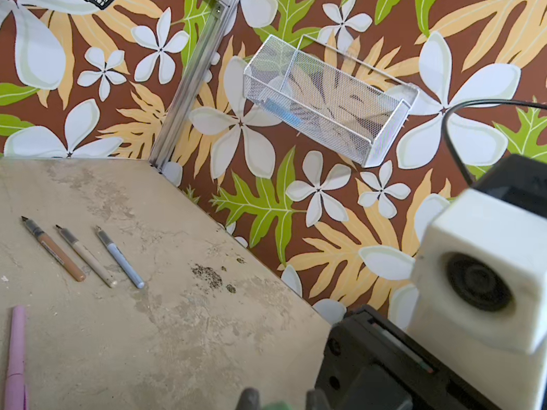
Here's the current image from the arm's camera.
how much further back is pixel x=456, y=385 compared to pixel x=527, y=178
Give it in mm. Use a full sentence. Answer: Behind pixel x=527, y=178, at a greater camera distance, sits pixel x=456, y=385, by 33 mm.
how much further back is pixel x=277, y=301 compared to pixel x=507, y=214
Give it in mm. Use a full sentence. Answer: Behind pixel x=507, y=214, at a greater camera distance, sits pixel x=277, y=301, by 542 mm.
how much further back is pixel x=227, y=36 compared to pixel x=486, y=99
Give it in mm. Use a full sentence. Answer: Behind pixel x=486, y=99, at a greater camera distance, sits pixel x=227, y=36, by 215 mm.
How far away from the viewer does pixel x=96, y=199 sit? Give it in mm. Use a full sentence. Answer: From the lens, pixel x=96, y=199 is about 594 mm away.
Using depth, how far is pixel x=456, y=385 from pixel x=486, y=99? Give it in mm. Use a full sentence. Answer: The Euclidean distance from pixel x=456, y=385 to pixel x=486, y=99 measures 581 mm.
